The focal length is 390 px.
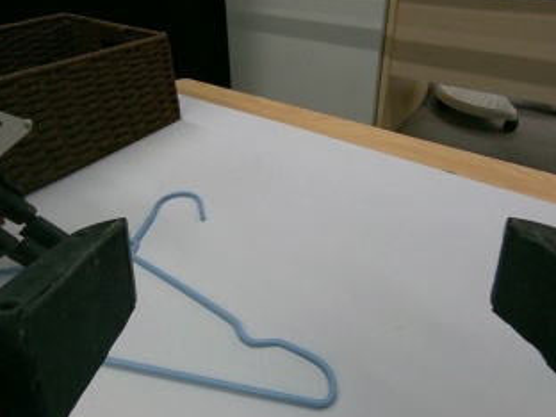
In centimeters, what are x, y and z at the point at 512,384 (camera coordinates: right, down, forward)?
(14.7, 11.0, 24.1)

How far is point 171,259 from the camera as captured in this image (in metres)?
0.342

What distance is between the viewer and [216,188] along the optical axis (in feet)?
1.396

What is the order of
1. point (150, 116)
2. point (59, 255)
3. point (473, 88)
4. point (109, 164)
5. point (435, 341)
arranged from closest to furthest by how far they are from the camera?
1. point (59, 255)
2. point (435, 341)
3. point (109, 164)
4. point (150, 116)
5. point (473, 88)

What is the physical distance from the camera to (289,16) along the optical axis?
1534mm

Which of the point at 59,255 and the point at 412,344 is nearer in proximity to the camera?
the point at 59,255

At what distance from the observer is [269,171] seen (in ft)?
1.465

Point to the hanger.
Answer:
(195, 296)

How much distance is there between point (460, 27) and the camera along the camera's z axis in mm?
1254

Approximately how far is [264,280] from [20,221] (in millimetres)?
213

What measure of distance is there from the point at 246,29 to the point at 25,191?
4.813 feet

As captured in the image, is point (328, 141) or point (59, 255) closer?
point (59, 255)

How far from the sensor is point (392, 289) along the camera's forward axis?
0.304m

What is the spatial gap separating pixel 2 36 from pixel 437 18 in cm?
123.8

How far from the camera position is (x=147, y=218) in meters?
0.388

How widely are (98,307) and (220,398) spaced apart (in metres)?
0.194

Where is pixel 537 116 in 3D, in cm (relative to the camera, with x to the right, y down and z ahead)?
(119.6, -42.4, 177.5)

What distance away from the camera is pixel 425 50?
1.354 meters
